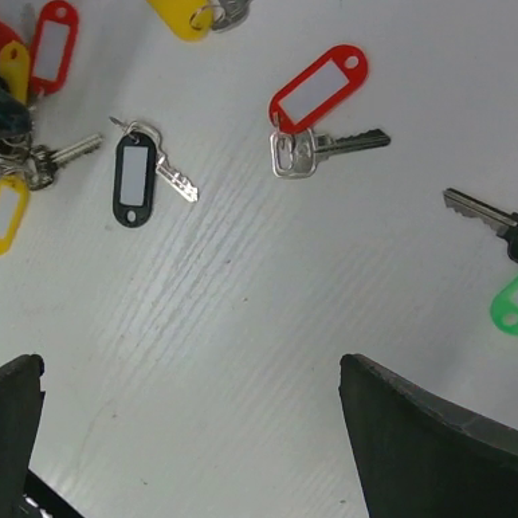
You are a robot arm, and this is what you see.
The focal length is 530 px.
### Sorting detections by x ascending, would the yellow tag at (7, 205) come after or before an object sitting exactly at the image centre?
Before.

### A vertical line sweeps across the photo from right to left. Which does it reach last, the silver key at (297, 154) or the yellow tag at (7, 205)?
The yellow tag.

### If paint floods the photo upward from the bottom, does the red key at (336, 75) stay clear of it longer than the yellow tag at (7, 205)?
Yes.

